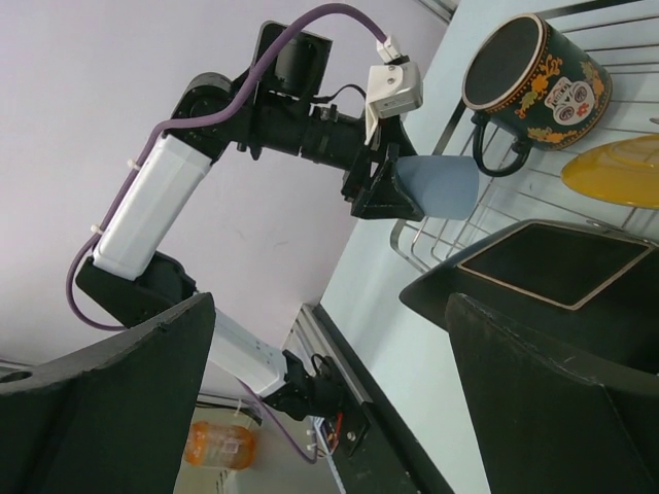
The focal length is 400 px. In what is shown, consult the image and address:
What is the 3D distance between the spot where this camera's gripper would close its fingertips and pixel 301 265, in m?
0.79

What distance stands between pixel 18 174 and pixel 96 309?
283mm

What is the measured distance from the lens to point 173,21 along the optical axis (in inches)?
27.85

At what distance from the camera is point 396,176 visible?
1.332 feet

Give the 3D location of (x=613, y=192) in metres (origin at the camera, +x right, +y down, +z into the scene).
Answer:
(0.186, -0.038, 0.265)

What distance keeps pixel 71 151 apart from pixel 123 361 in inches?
31.44

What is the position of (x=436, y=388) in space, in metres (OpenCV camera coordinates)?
(0.135, 0.183, 0.530)

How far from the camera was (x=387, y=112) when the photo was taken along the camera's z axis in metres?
0.37

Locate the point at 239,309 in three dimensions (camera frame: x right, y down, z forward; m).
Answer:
(-0.217, 0.136, 0.925)

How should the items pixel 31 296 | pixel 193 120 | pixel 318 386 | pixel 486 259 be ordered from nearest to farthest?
pixel 486 259
pixel 193 120
pixel 318 386
pixel 31 296

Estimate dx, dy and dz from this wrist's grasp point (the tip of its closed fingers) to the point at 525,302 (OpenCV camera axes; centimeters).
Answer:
(13.4, 1.9, 12.8)

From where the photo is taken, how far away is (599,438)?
0.06 meters

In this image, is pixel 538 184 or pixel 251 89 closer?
pixel 251 89

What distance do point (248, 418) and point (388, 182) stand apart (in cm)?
83.6

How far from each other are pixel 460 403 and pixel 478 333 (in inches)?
16.42

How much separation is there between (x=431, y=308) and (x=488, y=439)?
0.712ft

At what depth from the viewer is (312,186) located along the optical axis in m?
0.89

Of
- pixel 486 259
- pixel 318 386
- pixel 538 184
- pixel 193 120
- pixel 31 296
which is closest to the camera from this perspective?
pixel 486 259

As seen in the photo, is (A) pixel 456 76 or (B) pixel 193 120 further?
(A) pixel 456 76

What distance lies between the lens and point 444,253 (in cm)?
60.3

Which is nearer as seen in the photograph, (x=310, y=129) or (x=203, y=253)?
(x=310, y=129)

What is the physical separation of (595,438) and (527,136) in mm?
443

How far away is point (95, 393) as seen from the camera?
7.5 cm

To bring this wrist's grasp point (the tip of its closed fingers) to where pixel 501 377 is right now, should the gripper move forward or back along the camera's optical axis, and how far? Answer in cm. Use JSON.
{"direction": "back", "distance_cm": 4.9}

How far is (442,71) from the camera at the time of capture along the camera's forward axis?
0.78 metres

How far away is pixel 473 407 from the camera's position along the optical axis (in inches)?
4.84

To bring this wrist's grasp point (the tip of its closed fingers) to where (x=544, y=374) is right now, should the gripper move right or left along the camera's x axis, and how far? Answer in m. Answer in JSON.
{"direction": "right", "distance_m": 0.044}
